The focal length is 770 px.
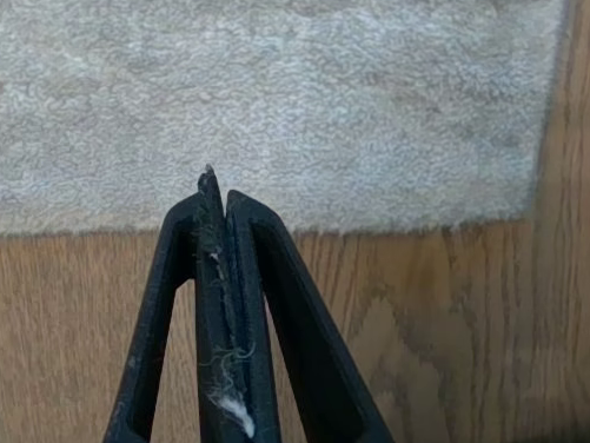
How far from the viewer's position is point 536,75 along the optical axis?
0.478 metres

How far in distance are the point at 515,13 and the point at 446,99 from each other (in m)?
0.057

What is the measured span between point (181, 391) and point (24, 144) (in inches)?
8.32

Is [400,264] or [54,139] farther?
[400,264]

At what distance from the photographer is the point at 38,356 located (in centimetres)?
51.7

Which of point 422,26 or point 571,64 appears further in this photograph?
point 571,64

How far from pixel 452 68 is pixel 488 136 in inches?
1.89

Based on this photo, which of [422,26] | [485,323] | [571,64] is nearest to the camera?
[422,26]

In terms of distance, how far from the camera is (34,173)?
1.501 ft

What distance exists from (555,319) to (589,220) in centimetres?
7.4

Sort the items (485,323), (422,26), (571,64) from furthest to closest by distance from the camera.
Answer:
(485,323)
(571,64)
(422,26)

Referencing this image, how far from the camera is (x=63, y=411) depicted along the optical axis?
537 millimetres

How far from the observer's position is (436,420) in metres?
0.585

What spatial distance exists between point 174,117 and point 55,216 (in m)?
0.099

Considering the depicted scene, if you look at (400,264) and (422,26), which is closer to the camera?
(422,26)

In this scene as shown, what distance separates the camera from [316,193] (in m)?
0.476

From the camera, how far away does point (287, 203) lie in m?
0.476

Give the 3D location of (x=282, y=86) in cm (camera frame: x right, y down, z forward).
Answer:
(-1.0, -7.8, 45.6)

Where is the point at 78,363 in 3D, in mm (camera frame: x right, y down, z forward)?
(-154, 101, 522)

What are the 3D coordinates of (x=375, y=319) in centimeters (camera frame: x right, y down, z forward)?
(5.2, 6.9, 54.5)

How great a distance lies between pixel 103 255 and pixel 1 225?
6.9 centimetres

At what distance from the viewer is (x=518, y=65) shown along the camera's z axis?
469mm

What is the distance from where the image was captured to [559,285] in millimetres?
552
